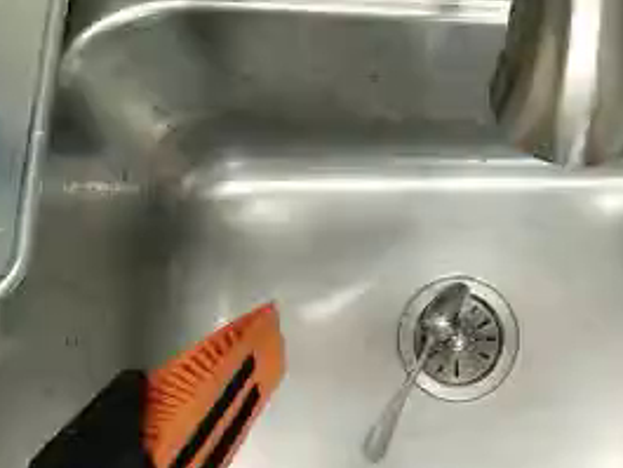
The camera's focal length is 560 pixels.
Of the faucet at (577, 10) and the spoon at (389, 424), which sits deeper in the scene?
the spoon
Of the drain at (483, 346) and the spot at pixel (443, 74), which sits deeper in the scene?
the drain at (483, 346)
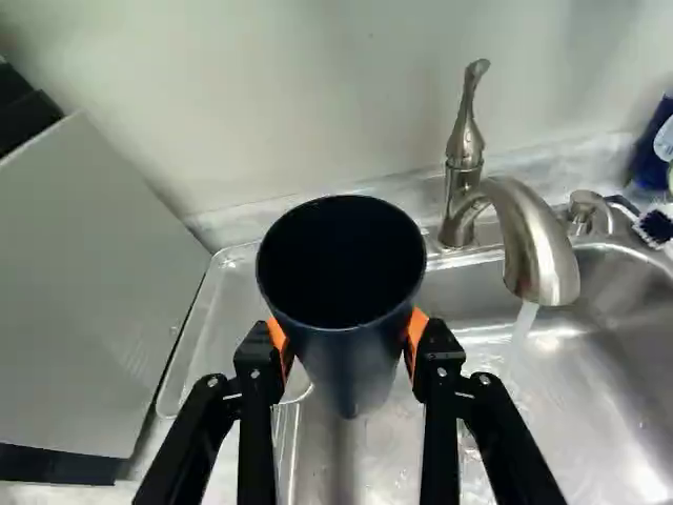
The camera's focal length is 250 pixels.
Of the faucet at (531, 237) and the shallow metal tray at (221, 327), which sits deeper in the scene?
the shallow metal tray
